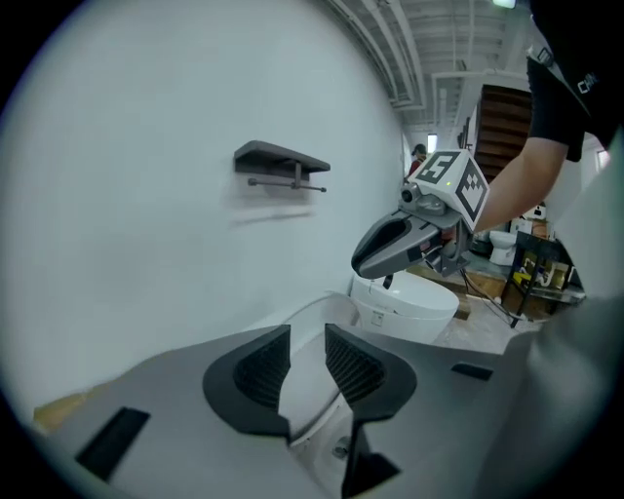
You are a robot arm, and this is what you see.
- What's the camera depth reading for pixel (406,307)? Measure in centimeters. Reply in plain English.
- I'd say 68.1 centimetres.
- Looking at this photo, is pixel (394,223) farther from the camera than pixel (219,294)?
- no
- Which object lies further away from the lens, pixel (218,229) or pixel (326,181)? Reply in plain English.
- pixel (326,181)
- Estimate the distance from the camera to pixel (268,283). Measure in centimeters. Reply in plain English.
- 45.7 centimetres.
